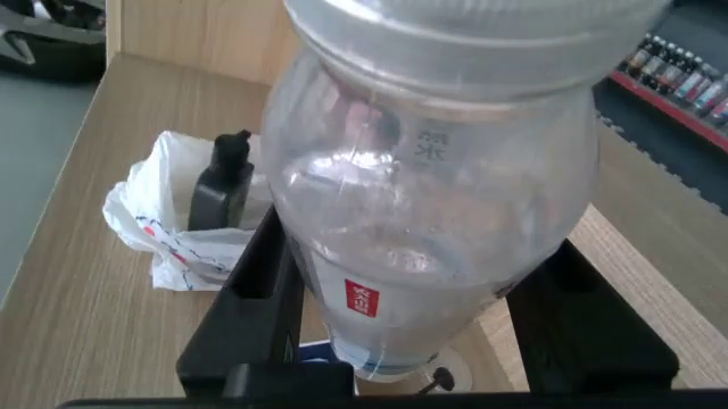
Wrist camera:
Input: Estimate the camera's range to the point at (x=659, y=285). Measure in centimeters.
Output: ~16.4 centimeters.
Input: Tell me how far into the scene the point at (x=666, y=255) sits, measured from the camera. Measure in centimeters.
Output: ~18.9 centimeters.
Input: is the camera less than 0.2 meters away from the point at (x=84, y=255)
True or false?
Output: False.
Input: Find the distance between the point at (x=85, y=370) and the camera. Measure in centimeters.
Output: ~28.2 centimeters.
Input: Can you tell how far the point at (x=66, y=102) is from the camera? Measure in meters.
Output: ~1.532 meters.
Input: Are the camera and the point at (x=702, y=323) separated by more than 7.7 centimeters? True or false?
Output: True.
